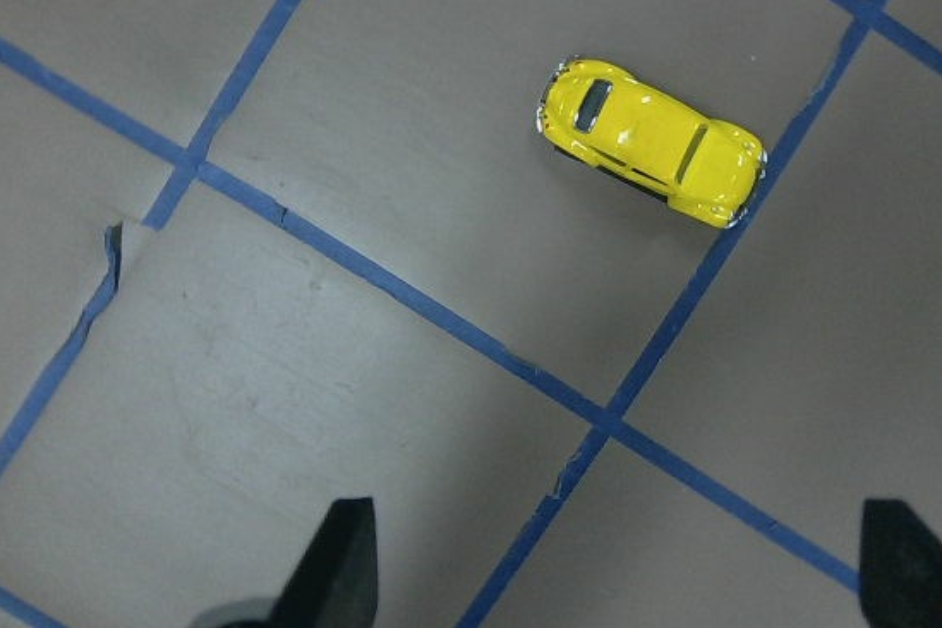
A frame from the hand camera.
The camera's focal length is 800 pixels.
Q: left or right of the jaws: the car
A: Right
Q: Need the vertical delta between the gripper's pointing axis and the car in end-effector coordinates. In inches, please.
A: 2.6 inches up
Q: how far forward along the gripper's axis is the car relative to the finger tips
In inches, please.
A: 8.5 inches
